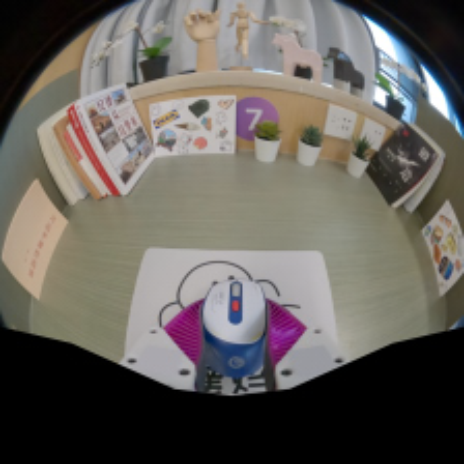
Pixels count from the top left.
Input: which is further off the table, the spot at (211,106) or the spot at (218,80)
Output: The spot at (218,80)
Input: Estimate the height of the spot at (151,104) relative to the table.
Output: 0.150 meters
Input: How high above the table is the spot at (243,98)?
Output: 0.141 meters
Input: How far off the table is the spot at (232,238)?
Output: 0.000 meters
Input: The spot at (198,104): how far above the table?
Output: 0.131 meters
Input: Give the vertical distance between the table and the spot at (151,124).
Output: 0.096 meters
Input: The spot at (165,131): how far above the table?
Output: 0.070 meters
